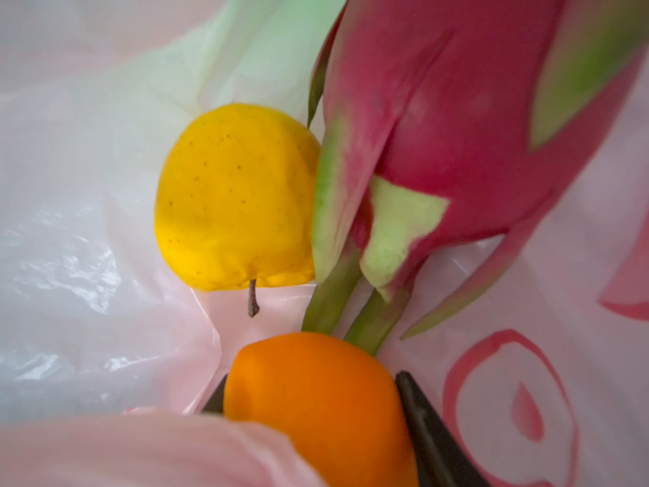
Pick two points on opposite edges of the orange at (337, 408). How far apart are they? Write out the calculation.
Actual size ≈ 3.2 cm
Edges: (303, 457), (373, 357)
Size in pixels = √((373 - 303)² + (457 - 357)²) = 122 px
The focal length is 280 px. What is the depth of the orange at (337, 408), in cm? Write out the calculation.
Depth = focal length · actual size / size in pixels = 280 · 3.2 / 122 = 7.3 cm
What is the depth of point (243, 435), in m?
0.065
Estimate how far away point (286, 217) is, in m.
0.090
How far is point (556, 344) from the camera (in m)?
0.100
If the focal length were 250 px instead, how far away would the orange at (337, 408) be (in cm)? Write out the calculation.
Depth = focal length · actual size / size in pixels = 250 · 3.2 / 122 = 6.6 cm
